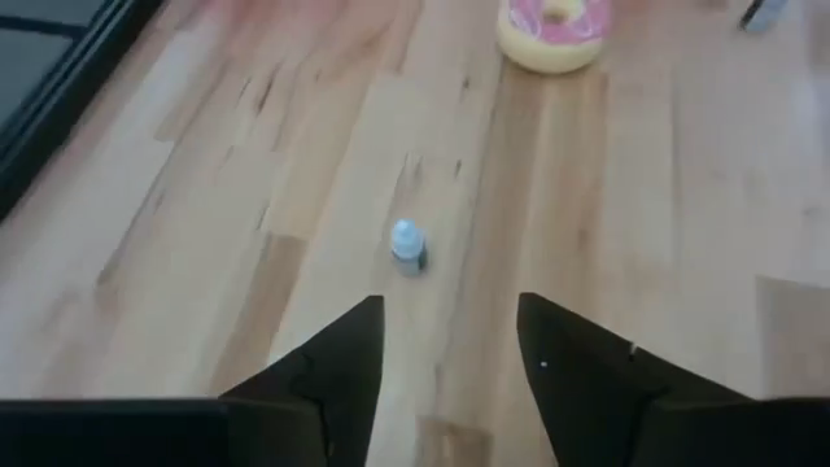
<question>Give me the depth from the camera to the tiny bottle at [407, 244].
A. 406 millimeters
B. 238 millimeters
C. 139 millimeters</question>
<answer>B</answer>
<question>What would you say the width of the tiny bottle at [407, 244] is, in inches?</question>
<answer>0.8 inches</answer>
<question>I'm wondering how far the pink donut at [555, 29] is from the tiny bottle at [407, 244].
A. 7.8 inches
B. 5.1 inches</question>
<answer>A</answer>
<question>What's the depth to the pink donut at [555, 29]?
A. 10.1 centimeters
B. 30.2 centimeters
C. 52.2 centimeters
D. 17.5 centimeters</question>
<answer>B</answer>
